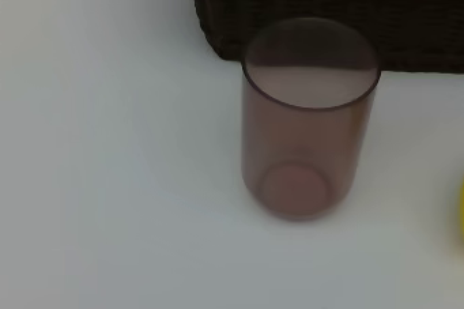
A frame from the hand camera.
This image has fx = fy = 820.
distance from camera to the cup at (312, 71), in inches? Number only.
15.7
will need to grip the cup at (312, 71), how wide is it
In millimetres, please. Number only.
62
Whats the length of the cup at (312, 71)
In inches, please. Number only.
4.2
